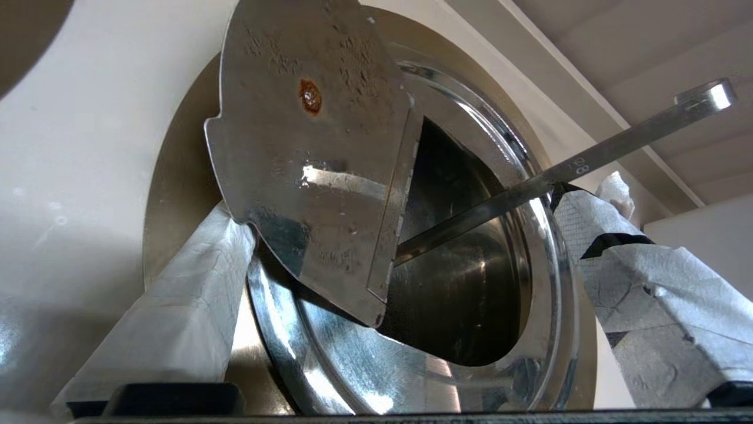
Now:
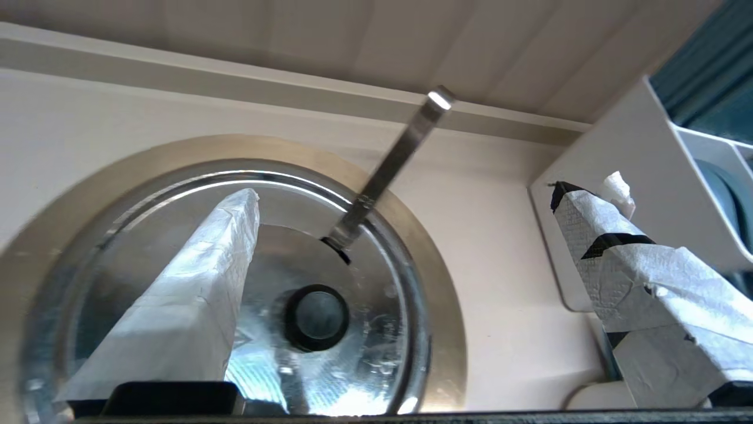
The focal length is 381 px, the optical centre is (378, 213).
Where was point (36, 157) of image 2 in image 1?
out of view
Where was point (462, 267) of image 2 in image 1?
hidden
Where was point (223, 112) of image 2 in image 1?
[456, 21]
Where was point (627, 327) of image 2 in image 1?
on the gripper
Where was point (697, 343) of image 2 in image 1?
on the gripper
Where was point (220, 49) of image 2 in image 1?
out of view
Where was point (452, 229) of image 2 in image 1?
hidden
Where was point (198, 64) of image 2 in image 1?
out of view
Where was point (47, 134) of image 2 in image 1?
out of view
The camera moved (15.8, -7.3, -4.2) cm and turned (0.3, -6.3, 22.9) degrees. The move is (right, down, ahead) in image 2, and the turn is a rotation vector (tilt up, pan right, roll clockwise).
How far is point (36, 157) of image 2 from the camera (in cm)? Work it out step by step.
Match in image 1: out of view, so can't triangulate
Estimated depth ≈ 24.7 cm
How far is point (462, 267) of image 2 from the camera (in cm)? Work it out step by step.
Match in image 1: hidden, so can't triangulate
Estimated depth ≈ 33.1 cm
